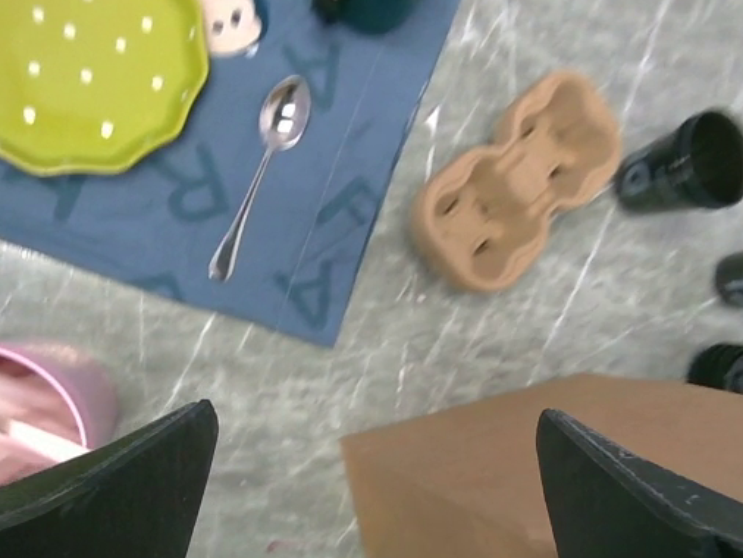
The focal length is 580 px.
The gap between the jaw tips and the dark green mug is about four hundred twenty-seven millimetres.
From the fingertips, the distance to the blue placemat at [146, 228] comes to three hundred fifty millimetres.
